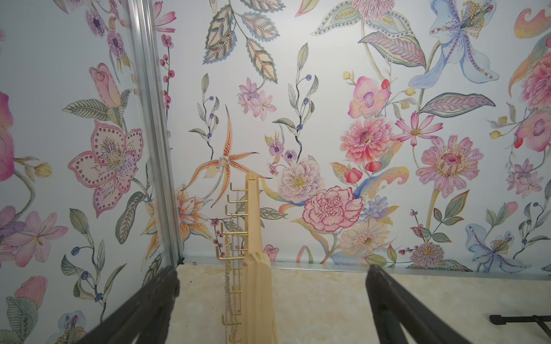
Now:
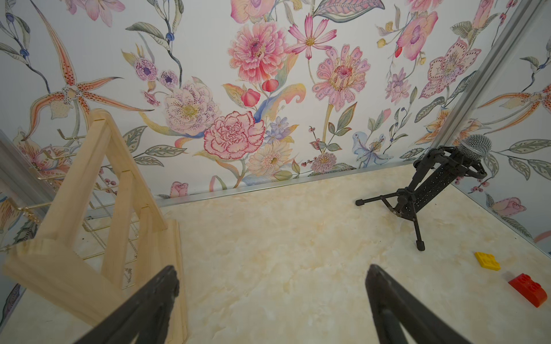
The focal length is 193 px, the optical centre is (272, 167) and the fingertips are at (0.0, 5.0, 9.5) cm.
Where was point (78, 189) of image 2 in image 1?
[257, 224]
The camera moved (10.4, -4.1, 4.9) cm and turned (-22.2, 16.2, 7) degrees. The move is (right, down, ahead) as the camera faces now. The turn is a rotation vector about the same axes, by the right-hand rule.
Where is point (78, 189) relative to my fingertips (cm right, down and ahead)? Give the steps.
Same point in image 1: (257, 224)
Lens distortion: small
Corrected for the turn = (257, 224) rotated by (22.2, -16.2, -7) degrees = (203, 153)
Parallax in x = 203 - 78 = 125 px
Pixels from centre = 203 - 272 = -69 px
Depth = (focal length * move right - pixels from centre * move ahead) / parallax = (193 * 10.4 - (-69) * 4.9) / 125 = (2007.2 - (-338.1)) / 125 = 2345.3 / 125 = 18.8 cm
Right of the camera = (x - centre x) * depth / focal length = (78 - 272) * 18.8 / 193 = -18.9 cm
Down from the camera = (y - centre y) * depth / focal length = (189 - 167) * 18.8 / 193 = 2.1 cm
Offset = (right, down, depth) - fingertips = (-18.9, 2.1, 18.8) - (0.0, 5.0, 9.5) = (-18.9, -2.9, 9.3) cm
Between the fingers? no
